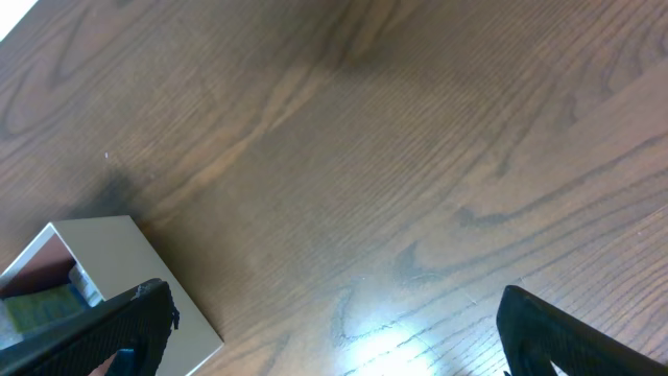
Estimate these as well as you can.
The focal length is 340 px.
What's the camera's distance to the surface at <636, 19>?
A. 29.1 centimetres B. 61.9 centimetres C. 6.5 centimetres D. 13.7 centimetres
A. 29.1 centimetres

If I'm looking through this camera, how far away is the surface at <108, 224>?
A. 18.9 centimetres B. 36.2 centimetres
B. 36.2 centimetres

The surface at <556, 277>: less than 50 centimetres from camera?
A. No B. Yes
B. Yes

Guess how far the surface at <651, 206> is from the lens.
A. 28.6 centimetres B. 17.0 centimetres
A. 28.6 centimetres

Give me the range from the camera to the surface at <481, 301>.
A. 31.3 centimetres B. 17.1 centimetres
A. 31.3 centimetres

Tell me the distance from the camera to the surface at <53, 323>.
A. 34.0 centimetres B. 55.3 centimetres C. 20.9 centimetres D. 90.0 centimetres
A. 34.0 centimetres

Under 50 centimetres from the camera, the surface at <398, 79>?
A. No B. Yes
B. Yes

